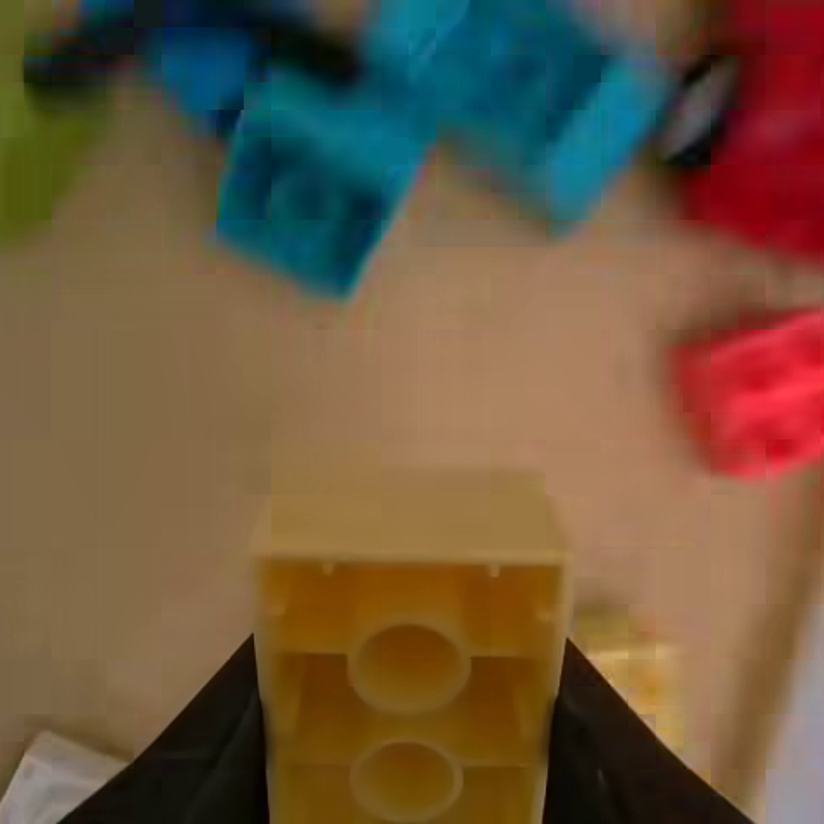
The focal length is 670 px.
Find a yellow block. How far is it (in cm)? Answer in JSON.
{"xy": [412, 687], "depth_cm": 7.1}
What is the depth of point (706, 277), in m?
0.161
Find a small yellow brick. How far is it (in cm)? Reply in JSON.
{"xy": [637, 670], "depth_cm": 15.3}
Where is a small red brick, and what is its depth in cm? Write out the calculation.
Location: (773, 392)
Edges: (754, 325), (801, 467)
Apparent span = √((801 - 754)² + (467 - 325)²) = 150 px
Physical span ≈ 3.4 cm
Depth = focal length × physical span / apparent span = 670 × 3.4 / 150 = 15.2 cm
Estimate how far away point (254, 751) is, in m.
0.072
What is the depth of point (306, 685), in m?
0.075
